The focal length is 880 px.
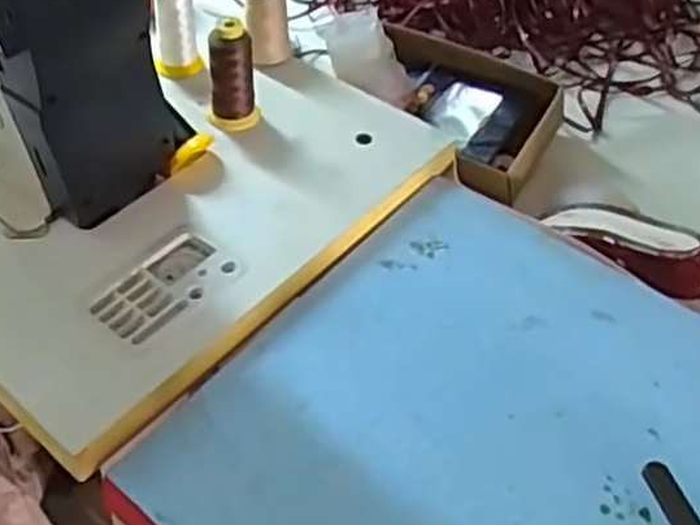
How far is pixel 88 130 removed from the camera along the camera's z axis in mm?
776

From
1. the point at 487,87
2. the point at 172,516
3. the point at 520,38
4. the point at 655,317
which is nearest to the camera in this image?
the point at 172,516

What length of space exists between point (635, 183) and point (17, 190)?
74.3 centimetres

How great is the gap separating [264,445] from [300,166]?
32.2 cm

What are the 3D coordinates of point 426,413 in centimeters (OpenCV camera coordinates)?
(6.4, 12.9, 79.4)

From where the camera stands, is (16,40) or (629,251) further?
(629,251)

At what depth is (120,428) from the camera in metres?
0.741

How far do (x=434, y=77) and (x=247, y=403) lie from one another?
0.579 metres

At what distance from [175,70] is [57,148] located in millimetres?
312

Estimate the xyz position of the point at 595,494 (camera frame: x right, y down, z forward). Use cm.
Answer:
(19.3, 18.3, 75.6)

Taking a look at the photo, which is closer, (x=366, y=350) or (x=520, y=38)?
(x=366, y=350)

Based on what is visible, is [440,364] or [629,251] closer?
[440,364]

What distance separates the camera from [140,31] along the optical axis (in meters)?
0.741

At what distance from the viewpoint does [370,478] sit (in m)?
0.753

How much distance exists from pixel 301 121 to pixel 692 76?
2.030 feet

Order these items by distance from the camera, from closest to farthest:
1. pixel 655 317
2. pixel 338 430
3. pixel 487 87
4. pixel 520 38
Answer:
pixel 338 430, pixel 655 317, pixel 487 87, pixel 520 38

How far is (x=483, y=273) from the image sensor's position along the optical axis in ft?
3.006

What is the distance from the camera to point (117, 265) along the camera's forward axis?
2.745ft

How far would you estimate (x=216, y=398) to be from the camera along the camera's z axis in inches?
30.80

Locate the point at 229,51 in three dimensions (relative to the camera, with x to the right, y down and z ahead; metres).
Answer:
(-0.130, -0.228, 0.933)

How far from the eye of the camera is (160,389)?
2.463ft

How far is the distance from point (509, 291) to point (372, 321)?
152mm

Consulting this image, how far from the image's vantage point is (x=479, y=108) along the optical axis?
1140 mm
